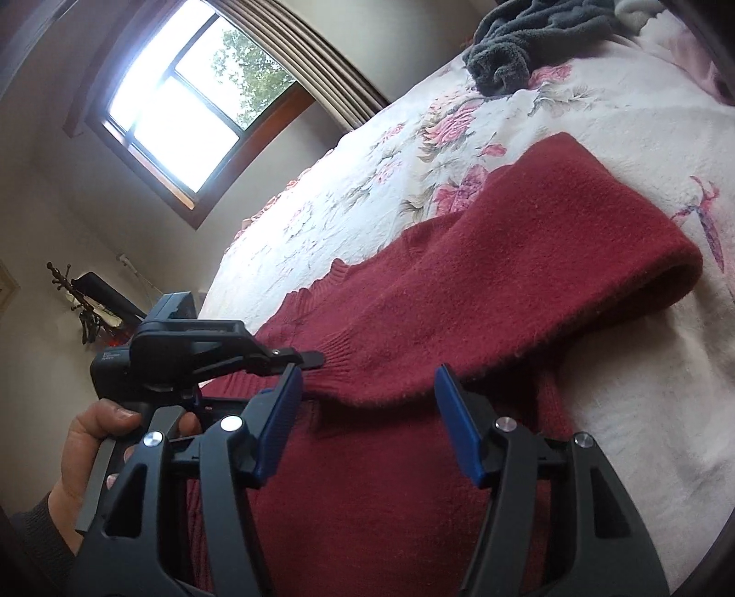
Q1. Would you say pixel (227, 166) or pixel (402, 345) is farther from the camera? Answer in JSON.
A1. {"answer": "pixel (227, 166)"}

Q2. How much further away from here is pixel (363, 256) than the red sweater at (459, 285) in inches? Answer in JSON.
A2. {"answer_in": 8.0}

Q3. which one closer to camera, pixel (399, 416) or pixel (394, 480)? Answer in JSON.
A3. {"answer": "pixel (394, 480)"}

